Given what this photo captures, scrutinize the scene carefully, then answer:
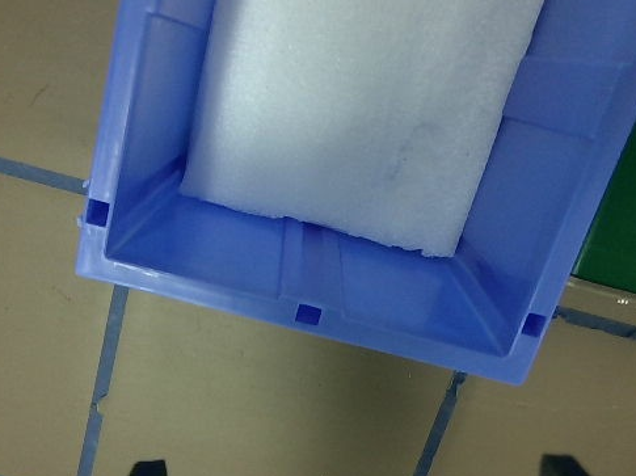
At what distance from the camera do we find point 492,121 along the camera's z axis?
13.25 inches

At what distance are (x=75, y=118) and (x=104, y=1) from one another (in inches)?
2.70

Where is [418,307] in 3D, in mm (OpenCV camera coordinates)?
(48, 33, 288)

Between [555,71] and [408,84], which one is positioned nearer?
[555,71]

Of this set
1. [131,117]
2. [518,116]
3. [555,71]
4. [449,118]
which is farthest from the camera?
[449,118]

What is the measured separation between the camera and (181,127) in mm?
324

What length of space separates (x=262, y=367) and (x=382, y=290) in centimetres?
14.7

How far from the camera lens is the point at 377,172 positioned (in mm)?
342

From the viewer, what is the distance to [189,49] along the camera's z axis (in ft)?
0.969

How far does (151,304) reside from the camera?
15.55 inches

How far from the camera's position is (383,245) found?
0.357 metres

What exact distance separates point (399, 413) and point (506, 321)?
17.7cm

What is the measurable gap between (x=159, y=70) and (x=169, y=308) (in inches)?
7.35

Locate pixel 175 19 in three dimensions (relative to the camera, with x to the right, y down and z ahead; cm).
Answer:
(-5.9, -9.0, 25.1)

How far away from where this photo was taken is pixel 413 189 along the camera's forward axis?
1.134ft

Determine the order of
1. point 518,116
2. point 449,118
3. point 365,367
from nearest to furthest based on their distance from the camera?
point 518,116 < point 449,118 < point 365,367

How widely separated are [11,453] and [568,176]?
40.6 cm

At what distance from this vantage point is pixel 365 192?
1.131ft

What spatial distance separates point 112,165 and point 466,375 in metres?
0.283

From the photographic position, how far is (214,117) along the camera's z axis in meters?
0.332

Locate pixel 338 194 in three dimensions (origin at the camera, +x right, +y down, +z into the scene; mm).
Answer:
(12, -24, 345)

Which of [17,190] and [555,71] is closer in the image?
[555,71]

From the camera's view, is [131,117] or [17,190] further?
[17,190]
